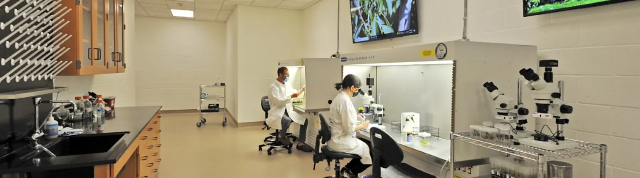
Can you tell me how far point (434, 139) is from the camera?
8.80 feet

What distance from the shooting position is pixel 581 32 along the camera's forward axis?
78.7 inches

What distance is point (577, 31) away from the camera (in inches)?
79.4

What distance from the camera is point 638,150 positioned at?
178 cm

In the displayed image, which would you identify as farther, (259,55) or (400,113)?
(259,55)

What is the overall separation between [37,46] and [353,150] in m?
2.26

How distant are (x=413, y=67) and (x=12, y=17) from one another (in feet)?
9.33

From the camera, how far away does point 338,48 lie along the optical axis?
503 centimetres

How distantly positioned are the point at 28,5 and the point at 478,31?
9.60 ft

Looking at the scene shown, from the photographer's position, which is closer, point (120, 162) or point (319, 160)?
point (120, 162)

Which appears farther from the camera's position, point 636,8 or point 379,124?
point 379,124

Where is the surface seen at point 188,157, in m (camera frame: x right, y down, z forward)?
(-1.73, 0.90, 4.39)

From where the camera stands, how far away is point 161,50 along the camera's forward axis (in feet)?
26.5

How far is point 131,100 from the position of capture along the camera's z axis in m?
5.49

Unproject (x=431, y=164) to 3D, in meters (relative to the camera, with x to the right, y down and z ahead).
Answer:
(0.84, 0.57, 2.53)

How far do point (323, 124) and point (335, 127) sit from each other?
134 mm

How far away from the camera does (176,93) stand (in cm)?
835

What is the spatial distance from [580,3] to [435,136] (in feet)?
4.35

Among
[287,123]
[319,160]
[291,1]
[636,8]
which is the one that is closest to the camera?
[636,8]

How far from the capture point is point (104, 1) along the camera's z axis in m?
2.88

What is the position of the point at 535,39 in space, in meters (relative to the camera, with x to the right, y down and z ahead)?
(1.45, -0.33, 2.25)

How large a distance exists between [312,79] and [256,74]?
254 cm

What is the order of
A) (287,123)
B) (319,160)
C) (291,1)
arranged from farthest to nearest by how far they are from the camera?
(291,1) → (287,123) → (319,160)
